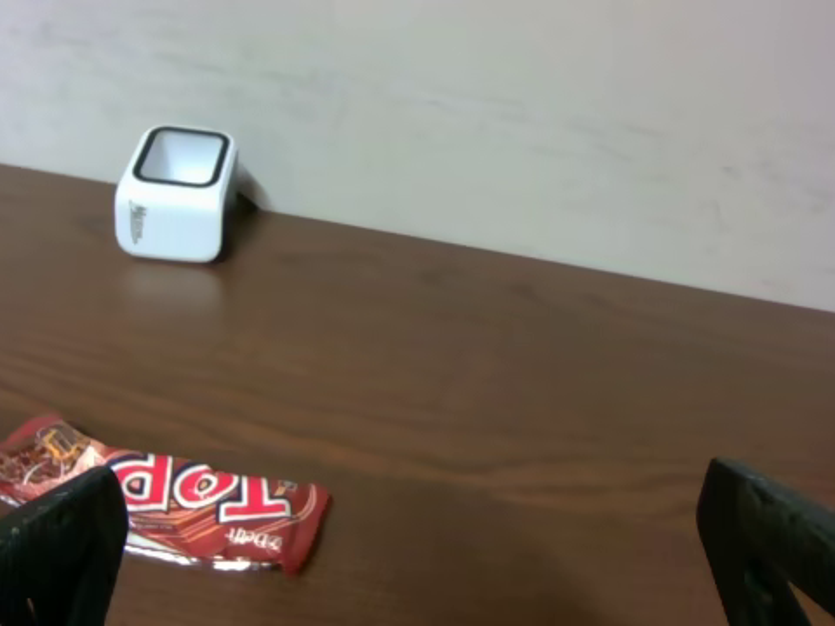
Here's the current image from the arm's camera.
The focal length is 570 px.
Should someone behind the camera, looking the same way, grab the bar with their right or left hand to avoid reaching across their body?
left
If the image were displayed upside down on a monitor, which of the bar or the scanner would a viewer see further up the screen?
the bar
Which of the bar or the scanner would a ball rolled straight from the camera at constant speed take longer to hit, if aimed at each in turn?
the scanner
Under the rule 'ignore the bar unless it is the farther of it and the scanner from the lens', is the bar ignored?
yes
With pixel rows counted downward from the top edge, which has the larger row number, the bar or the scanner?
the bar
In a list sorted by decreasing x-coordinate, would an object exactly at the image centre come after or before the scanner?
before
